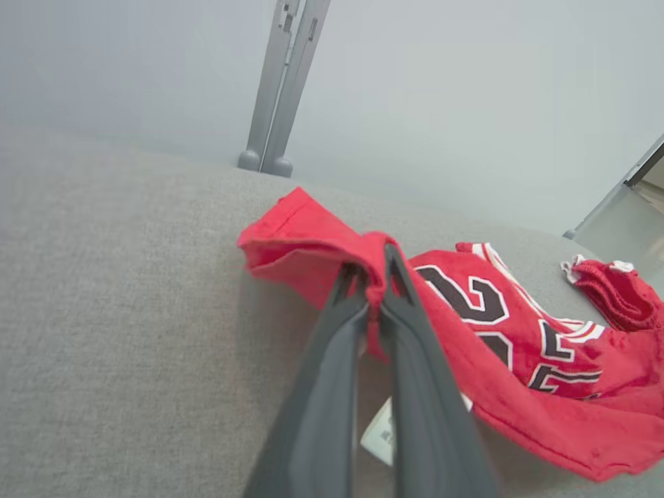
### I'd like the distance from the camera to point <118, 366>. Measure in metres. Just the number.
0.19

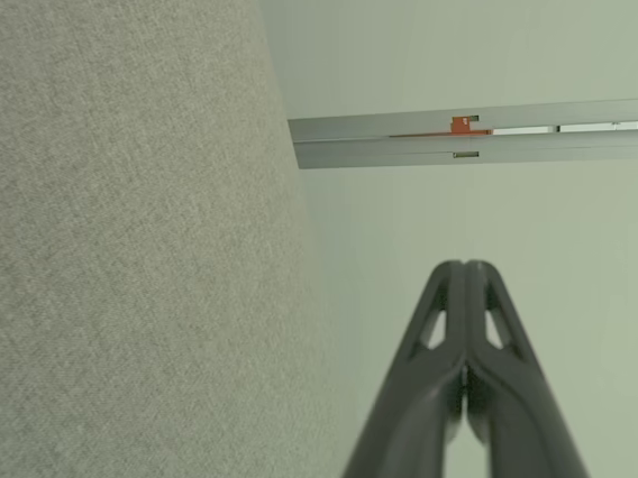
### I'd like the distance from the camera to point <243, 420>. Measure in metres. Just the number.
0.32

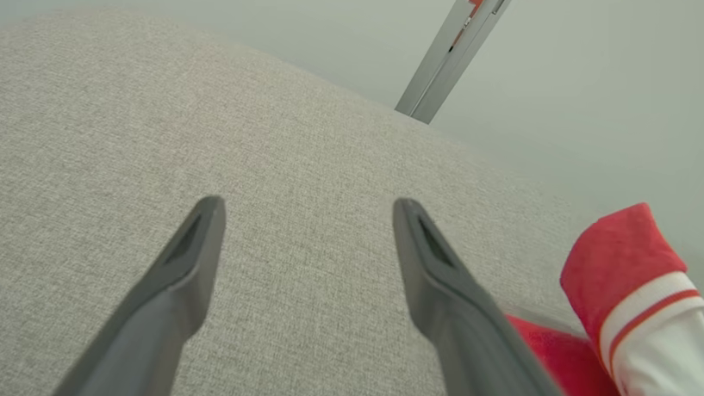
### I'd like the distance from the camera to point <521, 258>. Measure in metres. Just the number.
0.32

